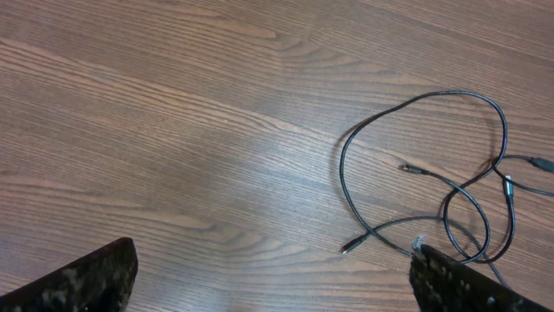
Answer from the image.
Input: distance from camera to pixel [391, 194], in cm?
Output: Around 40.6 cm
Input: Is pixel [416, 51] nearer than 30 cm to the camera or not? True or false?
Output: False
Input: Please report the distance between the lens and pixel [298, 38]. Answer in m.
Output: Around 0.413 m
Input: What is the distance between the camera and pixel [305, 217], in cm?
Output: Around 39.1 cm
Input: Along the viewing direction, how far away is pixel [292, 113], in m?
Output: Around 0.402 m
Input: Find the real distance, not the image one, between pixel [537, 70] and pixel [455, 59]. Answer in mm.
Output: Around 142 mm
